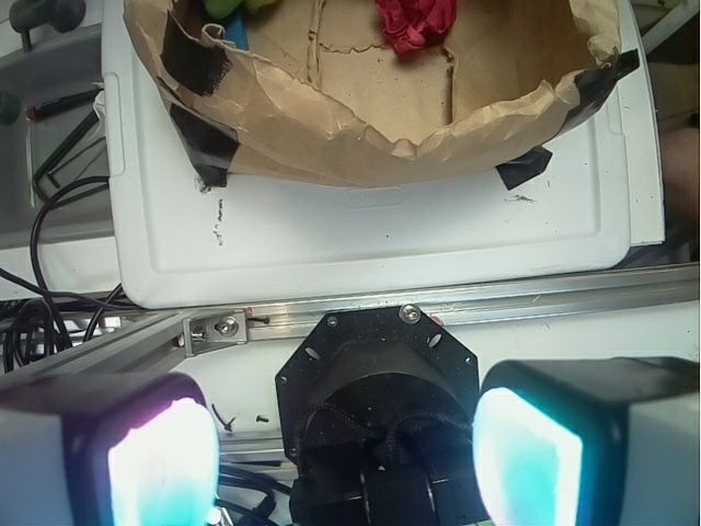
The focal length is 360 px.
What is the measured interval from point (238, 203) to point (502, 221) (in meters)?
0.21

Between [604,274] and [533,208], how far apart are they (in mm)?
80

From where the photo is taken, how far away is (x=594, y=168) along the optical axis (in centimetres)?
27.3

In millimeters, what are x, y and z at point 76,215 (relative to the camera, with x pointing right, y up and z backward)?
(-241, 49, -326)

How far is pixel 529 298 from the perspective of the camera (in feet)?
0.94

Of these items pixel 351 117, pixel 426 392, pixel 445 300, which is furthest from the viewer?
pixel 445 300

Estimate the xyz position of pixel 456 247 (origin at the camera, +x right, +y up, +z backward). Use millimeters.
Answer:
(97, 17, -284)

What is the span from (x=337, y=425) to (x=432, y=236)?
0.16 m

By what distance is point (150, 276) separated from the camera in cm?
29.8

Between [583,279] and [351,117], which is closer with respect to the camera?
[351,117]

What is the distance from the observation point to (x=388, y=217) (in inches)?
11.26

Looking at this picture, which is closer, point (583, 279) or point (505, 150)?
point (505, 150)

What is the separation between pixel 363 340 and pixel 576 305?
17.6 centimetres

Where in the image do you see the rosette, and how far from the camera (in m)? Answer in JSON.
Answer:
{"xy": [416, 21], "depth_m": 0.249}

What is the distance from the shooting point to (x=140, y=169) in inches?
11.63

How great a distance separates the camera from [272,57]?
0.912 feet

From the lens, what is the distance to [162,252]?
29.8 centimetres

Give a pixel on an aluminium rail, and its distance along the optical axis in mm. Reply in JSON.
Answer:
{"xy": [493, 294], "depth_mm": 285}

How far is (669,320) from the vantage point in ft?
0.94
